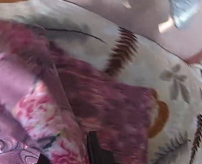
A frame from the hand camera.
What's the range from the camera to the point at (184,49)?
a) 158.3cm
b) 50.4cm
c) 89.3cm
b
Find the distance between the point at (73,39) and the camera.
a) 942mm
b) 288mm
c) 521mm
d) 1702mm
b
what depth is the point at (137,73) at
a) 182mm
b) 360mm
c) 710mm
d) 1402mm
b
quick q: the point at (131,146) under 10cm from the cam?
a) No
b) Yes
a
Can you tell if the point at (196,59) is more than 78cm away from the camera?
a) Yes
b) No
b
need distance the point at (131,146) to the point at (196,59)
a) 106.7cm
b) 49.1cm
b
